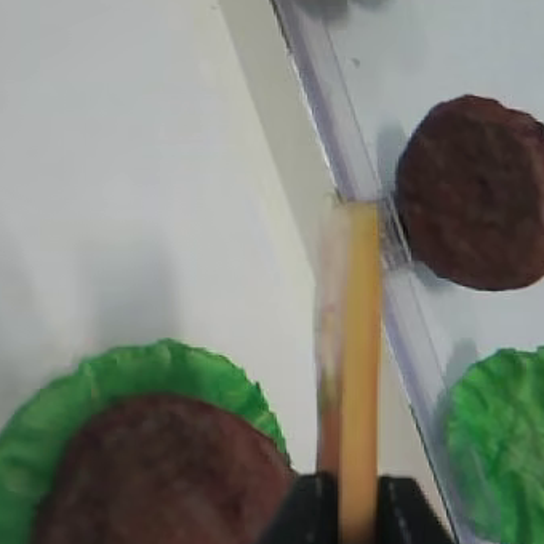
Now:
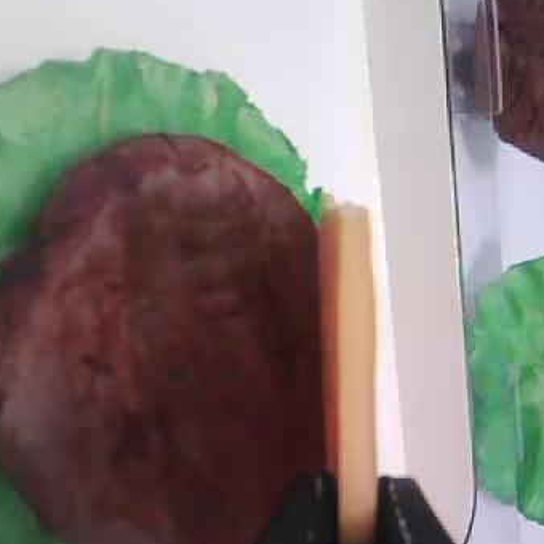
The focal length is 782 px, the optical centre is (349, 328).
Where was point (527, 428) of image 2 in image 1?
[513, 489]
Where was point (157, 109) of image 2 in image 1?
[130, 376]
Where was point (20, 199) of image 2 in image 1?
[48, 458]
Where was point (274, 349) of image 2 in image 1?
[220, 507]
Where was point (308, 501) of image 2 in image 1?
on the gripper
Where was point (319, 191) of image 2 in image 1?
[255, 382]
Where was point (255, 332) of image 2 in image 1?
[203, 500]
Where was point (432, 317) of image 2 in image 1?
[394, 427]
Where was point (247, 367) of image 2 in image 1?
[201, 524]
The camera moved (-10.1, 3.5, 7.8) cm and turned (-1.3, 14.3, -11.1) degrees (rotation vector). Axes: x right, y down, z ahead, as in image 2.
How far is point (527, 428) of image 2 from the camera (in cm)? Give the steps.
Match in image 1: (513, 489)
Lens distortion: small
Corrected for the turn = (513, 489) rotated by (1.3, -14.3, 11.1) degrees = (285, 477)
Shift in x = 285 - 527 = -242 px
Pixels from centre = 285 - 349 = -64 px
Depth = (focal length * move right - pixels from centre * move ahead) / shift = (782 * (-10.1) - (-64) * 7.8) / (-242) = (-7898.2 - (-499.2)) / (-242) = -7399 / (-242) = 30.6 cm
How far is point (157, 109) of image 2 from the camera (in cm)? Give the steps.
Match in image 1: (130, 376)
Lens distortion: small
Corrected for the turn = (130, 376) rotated by (1.3, -14.3, 11.1) degrees = (-104, 294)
Shift in x = -104 - 157 = -261 px
Pixels from centre = -104 - 349 = -453 px
Depth = (focal length * move right - pixels from centre * move ahead) / shift = (782 * (-10.1) - (-453) * 7.8) / (-261) = (-7898.2 - (-3533.4)) / (-261) = -4364.8 / (-261) = 16.7 cm
